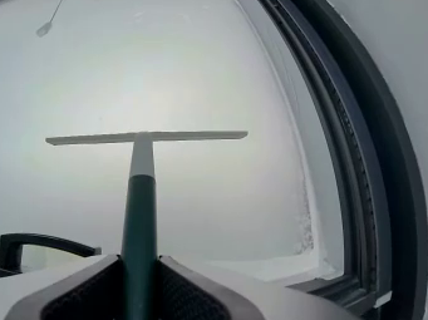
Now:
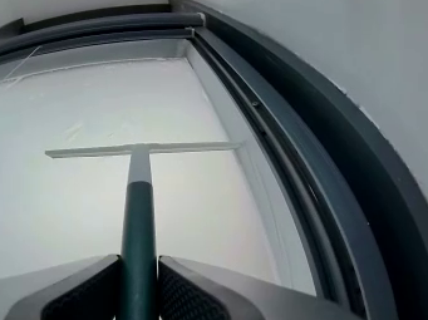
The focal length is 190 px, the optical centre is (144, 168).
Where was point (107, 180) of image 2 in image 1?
[177, 45]
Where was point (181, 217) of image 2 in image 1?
[229, 67]
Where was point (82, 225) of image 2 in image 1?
[166, 68]
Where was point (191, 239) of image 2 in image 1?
[237, 78]
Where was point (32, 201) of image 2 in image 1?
[122, 57]
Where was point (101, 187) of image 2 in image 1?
[174, 49]
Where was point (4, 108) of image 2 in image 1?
[60, 6]
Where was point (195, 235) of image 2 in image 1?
[239, 77]
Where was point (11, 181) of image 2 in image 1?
[98, 48]
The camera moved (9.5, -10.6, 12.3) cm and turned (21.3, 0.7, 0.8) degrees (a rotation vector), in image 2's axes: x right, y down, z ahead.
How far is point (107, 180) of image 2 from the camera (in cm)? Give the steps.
Same point in image 1: (177, 45)
Lens distortion: too large to triangulate
Depth ~ 22.8 cm
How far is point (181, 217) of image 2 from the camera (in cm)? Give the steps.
Same point in image 1: (229, 67)
Lens distortion: too large to triangulate
Depth ~ 19.4 cm
